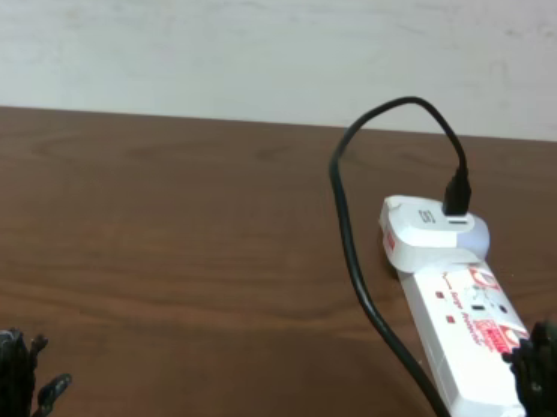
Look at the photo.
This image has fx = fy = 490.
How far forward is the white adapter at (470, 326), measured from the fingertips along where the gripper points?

176 mm.

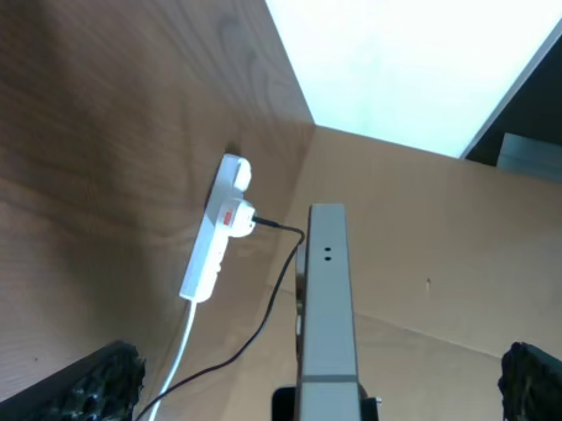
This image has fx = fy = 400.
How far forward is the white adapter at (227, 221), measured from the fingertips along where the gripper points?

400 mm.

